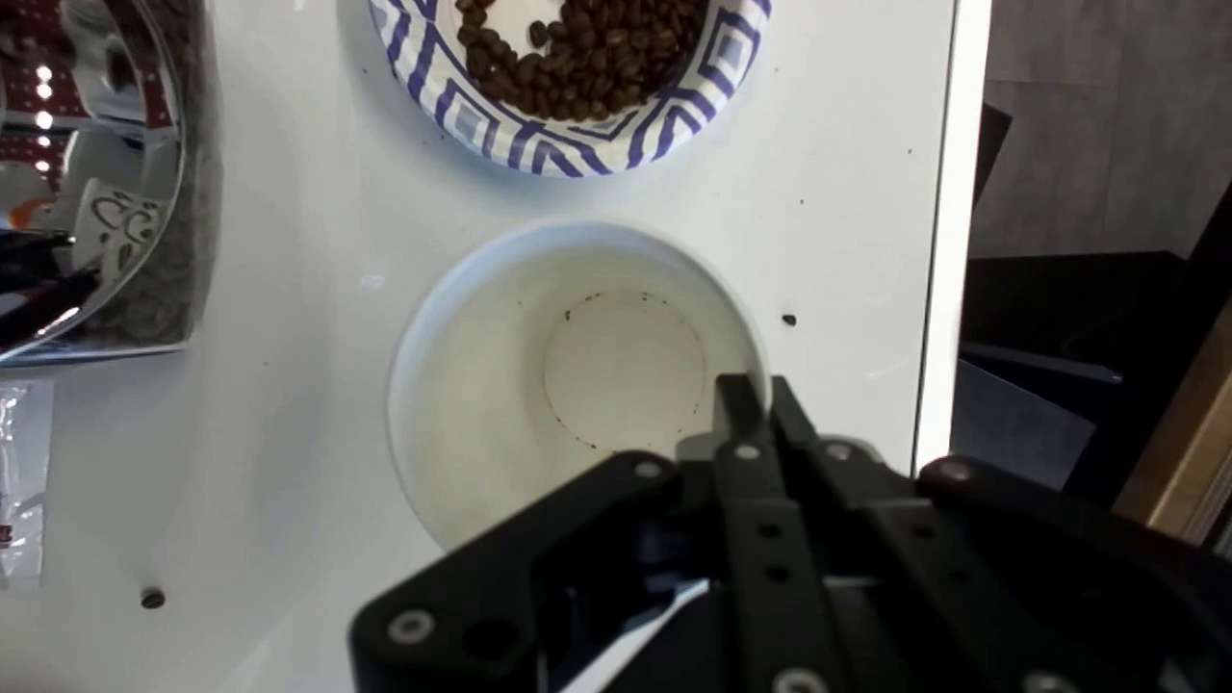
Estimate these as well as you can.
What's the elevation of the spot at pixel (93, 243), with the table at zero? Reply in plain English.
It's 12.3 centimeters up.
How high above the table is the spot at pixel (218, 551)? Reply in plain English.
Its height is 0.0 centimeters.
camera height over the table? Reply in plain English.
It's 30.9 centimeters up.
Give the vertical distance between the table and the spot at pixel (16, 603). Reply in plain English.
It's 0.0 centimeters up.
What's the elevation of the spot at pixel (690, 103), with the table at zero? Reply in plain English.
Its height is 3.7 centimeters.
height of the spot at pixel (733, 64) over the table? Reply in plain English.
It's 3.7 centimeters up.
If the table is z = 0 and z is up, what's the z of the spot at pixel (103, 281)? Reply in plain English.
It's 12.0 centimeters up.
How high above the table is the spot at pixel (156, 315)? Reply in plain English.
It's 8.0 centimeters up.
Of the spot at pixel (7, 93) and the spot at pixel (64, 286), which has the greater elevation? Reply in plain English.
It's the spot at pixel (64, 286).
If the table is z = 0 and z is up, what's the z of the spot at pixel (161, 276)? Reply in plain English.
It's 8.2 centimeters up.
